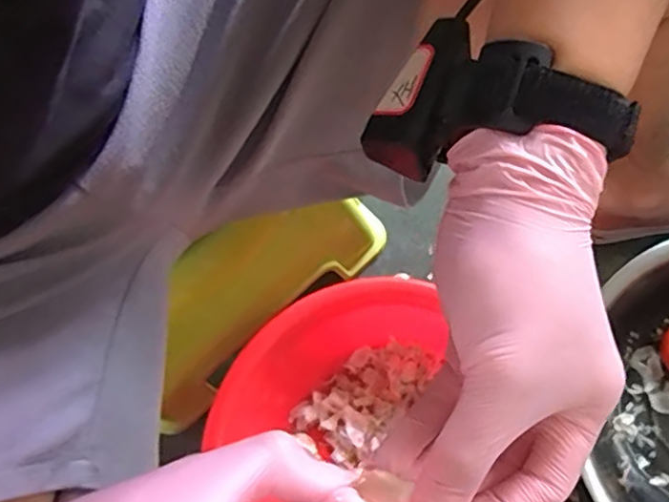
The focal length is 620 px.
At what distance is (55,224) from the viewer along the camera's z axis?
0.377 meters

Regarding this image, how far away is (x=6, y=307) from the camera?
396mm

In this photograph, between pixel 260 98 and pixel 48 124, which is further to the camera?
pixel 260 98

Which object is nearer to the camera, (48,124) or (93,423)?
(48,124)

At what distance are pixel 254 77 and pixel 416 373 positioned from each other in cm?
44.8

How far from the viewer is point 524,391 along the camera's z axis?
0.203m

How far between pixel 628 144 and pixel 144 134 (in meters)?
0.270

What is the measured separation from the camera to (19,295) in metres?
0.395

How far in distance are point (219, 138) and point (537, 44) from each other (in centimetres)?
24.9

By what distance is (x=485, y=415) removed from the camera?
0.207 metres

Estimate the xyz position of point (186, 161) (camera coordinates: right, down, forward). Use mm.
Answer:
(-90, -57, 417)

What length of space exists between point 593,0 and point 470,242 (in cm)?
10.0

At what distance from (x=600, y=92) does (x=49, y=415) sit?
374mm

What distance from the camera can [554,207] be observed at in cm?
21.2

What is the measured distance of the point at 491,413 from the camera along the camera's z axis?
0.206 m

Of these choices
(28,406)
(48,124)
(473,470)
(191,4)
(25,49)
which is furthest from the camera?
(28,406)

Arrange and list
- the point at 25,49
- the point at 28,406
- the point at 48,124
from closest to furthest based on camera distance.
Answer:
the point at 25,49 → the point at 48,124 → the point at 28,406

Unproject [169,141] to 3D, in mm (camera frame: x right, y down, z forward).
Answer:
(-95, -65, 397)

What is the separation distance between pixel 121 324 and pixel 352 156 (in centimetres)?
19.1

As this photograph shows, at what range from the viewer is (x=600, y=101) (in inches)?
8.50

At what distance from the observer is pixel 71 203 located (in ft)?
1.225

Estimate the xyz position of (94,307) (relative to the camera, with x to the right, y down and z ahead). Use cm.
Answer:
(-15.0, 3.6, 43.6)

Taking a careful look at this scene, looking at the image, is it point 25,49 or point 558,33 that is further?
point 25,49
